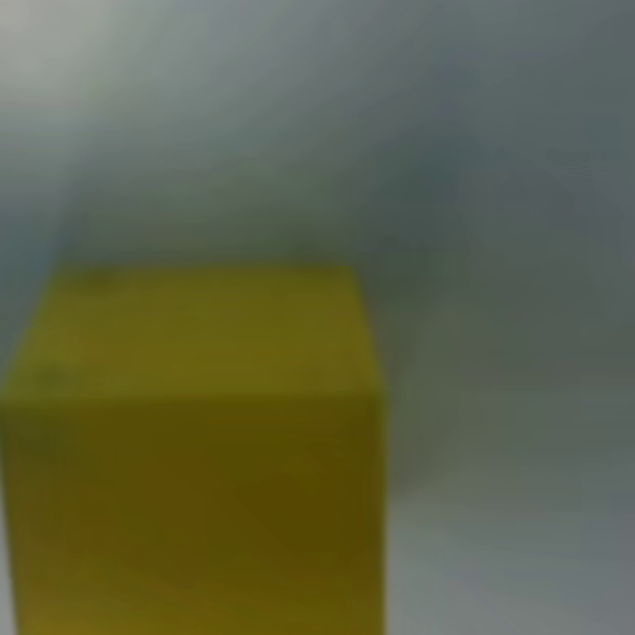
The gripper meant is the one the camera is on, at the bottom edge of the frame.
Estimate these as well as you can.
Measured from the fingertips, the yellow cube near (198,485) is 0.5 in away.
